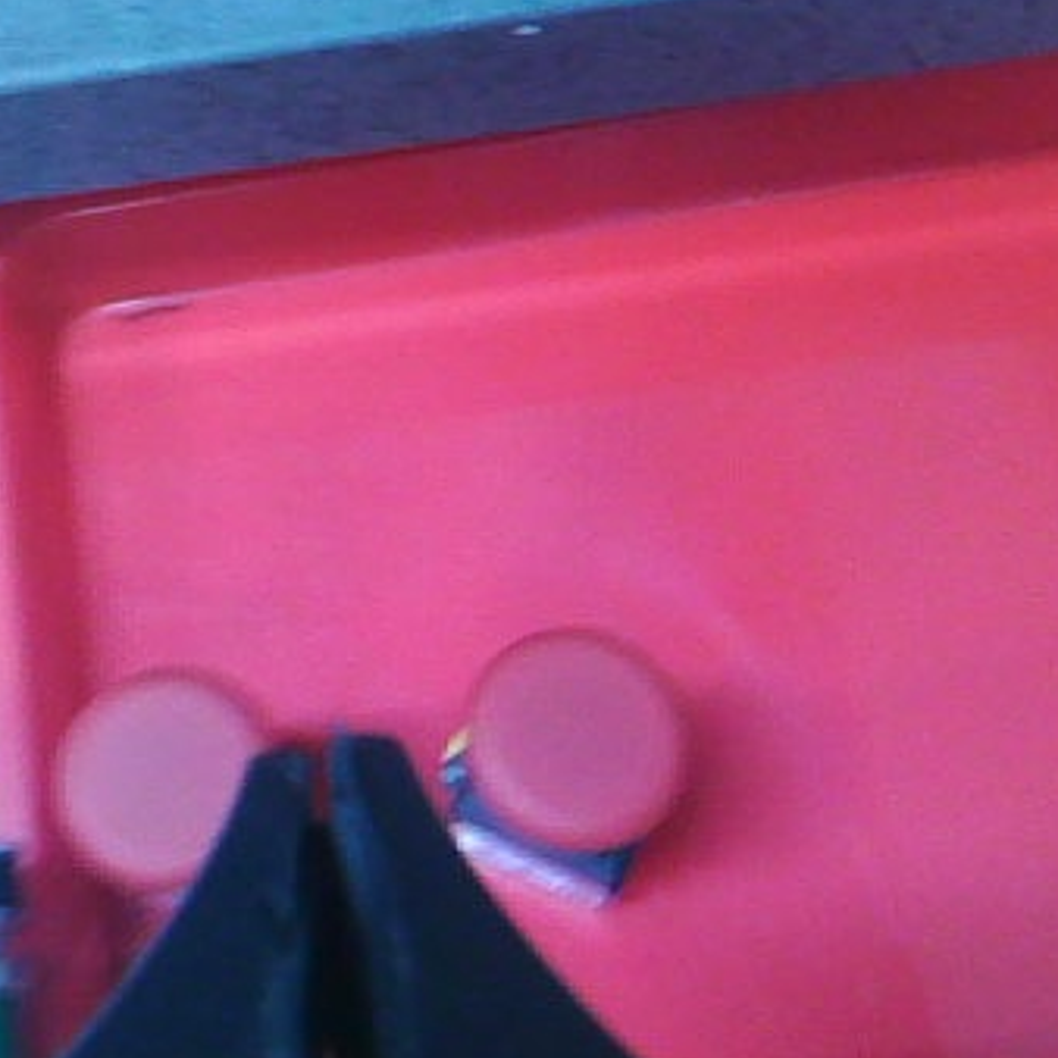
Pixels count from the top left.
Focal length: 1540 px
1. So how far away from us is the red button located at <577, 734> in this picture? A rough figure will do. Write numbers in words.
Twenty-six centimetres
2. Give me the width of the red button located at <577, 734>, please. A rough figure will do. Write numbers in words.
Three centimetres
